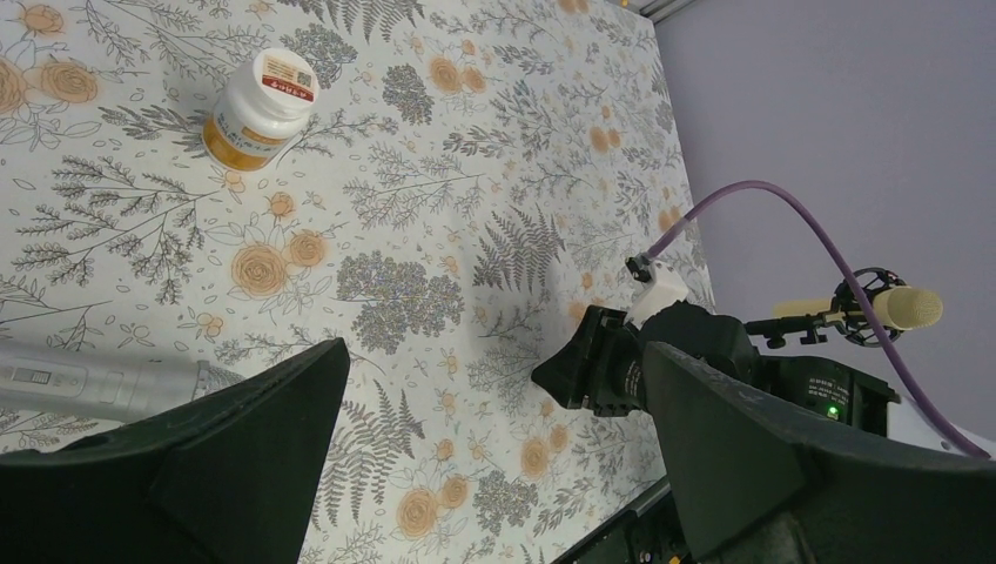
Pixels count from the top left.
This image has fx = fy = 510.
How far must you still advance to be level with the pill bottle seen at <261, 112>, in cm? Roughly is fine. 19
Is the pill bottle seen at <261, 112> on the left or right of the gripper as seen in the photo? left
